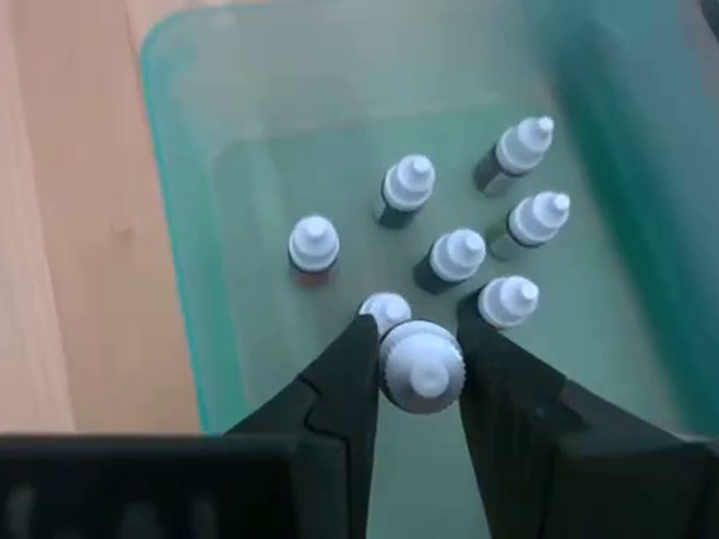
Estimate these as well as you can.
1. farther from camera: the spot at (595,54) or the spot at (629,451)?
The spot at (595,54).
2. Is it the case that the spot at (54,32) is closer to the camera than the spot at (563,461)? Answer yes or no.
No.
3. The spot at (622,348) — depth?
About 20.6 cm.
4. Is the camera more than 10 cm away from the spot at (671,134)? Answer yes or no.
Yes.
5. In this picture, how far from the camera is the spot at (548,298)?
About 20.8 cm.
